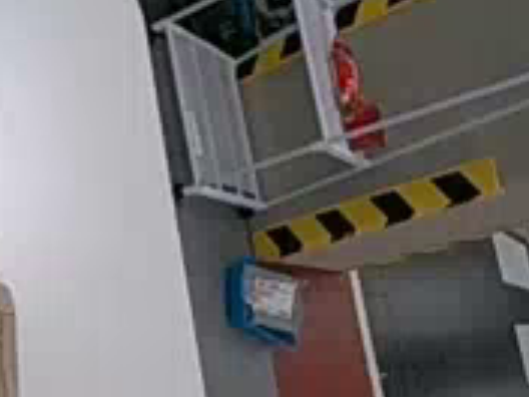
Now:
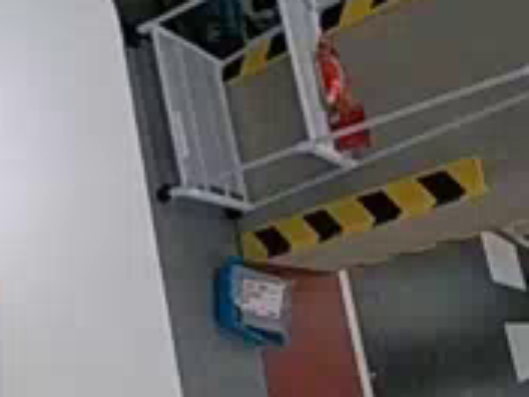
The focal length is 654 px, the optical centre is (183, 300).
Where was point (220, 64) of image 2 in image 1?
[234, 63]
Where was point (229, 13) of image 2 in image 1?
[244, 11]
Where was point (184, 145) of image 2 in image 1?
[198, 145]
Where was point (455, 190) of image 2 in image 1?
[469, 191]
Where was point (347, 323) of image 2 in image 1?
[357, 323]
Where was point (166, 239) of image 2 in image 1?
[185, 240]
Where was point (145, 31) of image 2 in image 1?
[160, 29]
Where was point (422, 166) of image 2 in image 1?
[436, 167]
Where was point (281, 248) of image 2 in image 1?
[292, 247]
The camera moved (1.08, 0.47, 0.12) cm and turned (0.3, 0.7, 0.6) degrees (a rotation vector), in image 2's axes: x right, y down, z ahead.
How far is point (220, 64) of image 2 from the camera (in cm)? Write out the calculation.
In image 1: (234, 63)
Lens distortion: small
Corrected for the turn = (234, 63) rotated by (-0.3, -0.7, -0.6) degrees = (223, 67)
Shift in x = 223 - 220 = 3 px, too small to triangulate
Depth: about 225.6 cm
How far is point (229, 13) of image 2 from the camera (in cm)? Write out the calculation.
In image 1: (244, 11)
Lens distortion: small
Corrected for the turn = (244, 11) rotated by (-0.3, -0.7, -0.6) degrees = (233, 15)
Shift in x = 233 - 229 = 4 px, too small to triangulate
Depth: about 229.4 cm
